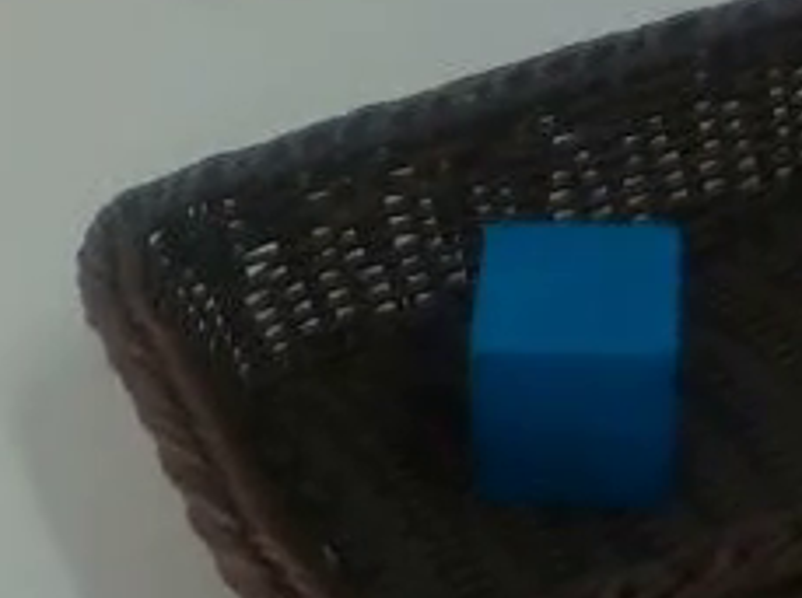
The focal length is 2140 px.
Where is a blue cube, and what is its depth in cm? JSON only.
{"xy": [572, 333], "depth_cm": 50.6}
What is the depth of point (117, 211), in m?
0.549
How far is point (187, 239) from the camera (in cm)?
55.5
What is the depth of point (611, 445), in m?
0.522
